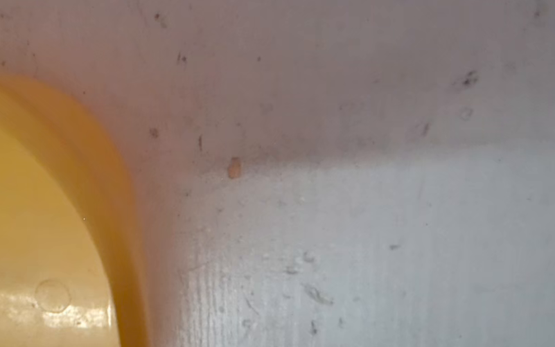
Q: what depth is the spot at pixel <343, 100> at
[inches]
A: The camera is 5.7 inches from the spot at pixel <343, 100>.
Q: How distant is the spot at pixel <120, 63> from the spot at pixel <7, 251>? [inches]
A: About 2.7 inches apart.
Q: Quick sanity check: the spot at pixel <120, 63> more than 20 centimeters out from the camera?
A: Nope.
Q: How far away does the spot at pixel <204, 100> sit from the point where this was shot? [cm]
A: Roughly 13.8 centimeters from the viewpoint.
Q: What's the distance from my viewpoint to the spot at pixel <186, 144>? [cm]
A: I'd estimate 14.1 centimeters.
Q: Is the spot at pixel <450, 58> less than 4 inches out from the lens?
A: Nope.
